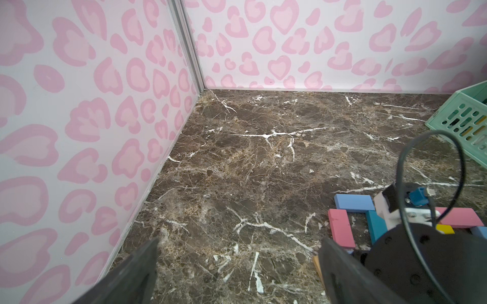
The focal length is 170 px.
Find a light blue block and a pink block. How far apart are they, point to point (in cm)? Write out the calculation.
Light blue block: pixel (355, 203), depth ≈ 31.9 cm
Pink block: pixel (342, 235), depth ≈ 29.1 cm
Offset in the image plane ≈ 6.2 cm
Depth offset = 31.9 − 29.1 = 2.8 cm
Distance = √(offset in the image plane² + depth offset²) = √(6.2² + 2.8²) = 6.8 cm
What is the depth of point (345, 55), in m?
0.494
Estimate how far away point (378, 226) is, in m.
0.293
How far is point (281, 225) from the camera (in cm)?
32.8
